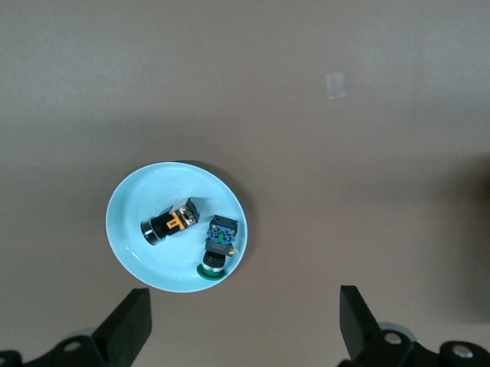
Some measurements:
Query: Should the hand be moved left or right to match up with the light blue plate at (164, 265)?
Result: Looks like left.
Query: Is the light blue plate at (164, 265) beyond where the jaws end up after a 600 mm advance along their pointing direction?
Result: No.
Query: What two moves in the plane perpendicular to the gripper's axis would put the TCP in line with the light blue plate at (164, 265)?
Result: It's 136 mm left and 95 mm down in the gripper's frame.
